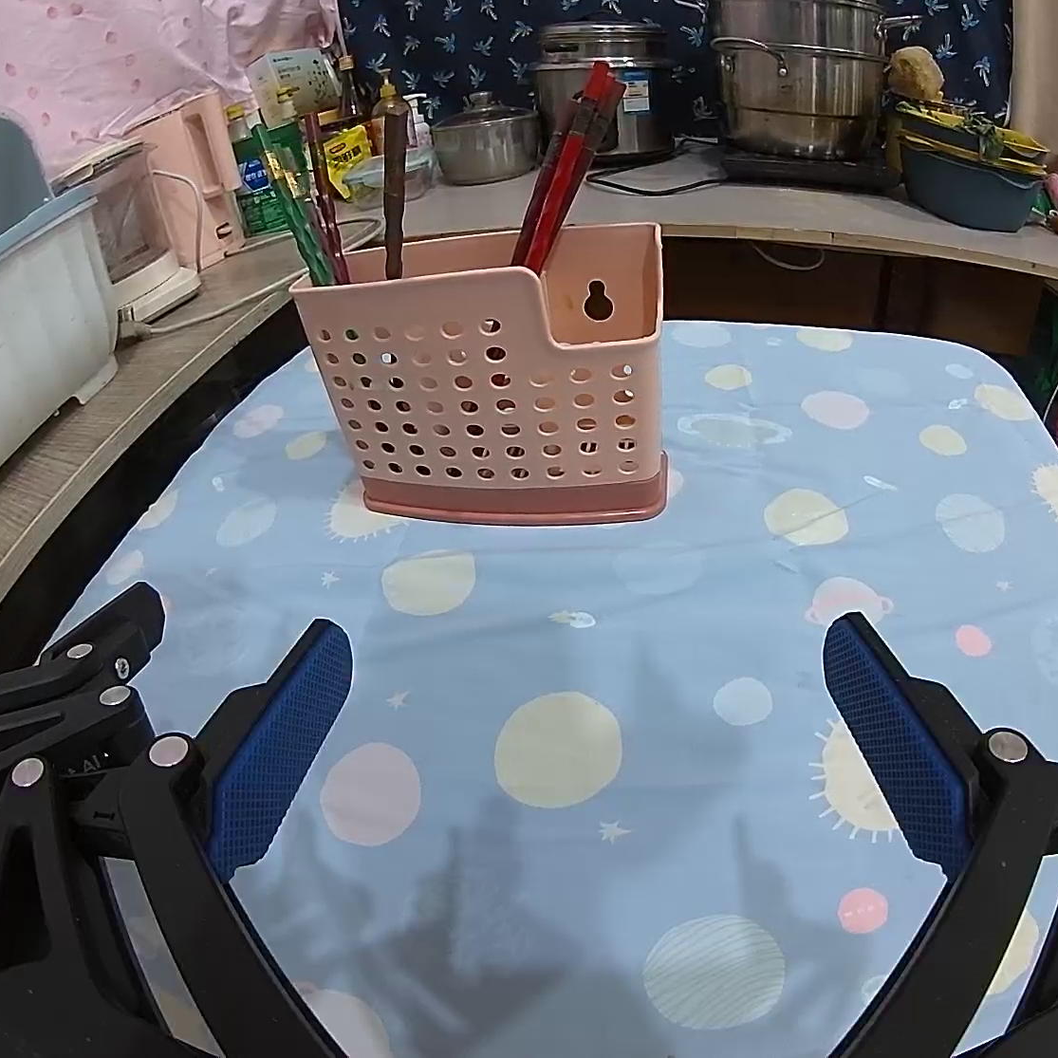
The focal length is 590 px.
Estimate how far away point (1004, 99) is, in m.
0.743
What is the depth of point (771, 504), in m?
0.317
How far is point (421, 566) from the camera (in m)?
0.304
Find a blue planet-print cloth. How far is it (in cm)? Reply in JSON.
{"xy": [587, 815], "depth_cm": 19.7}
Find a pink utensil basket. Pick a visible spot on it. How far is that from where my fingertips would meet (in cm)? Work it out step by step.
Where the fingertips would meet: at (594, 624), depth ≈ 12.9 cm
Pink utensil basket: at (492, 392), depth ≈ 27.8 cm
Ahead = object depth - fingertip depth = 27.8 - 12.9 = 14.9 cm
Right of the fingertips ≈ -4.7 cm
Down from the fingertips ≈ -7.0 cm
Straight-line distance = √(ahead² + right² + down²) = √(14.9² + (-4.7)² + (-7.0)²) = 17.1 cm
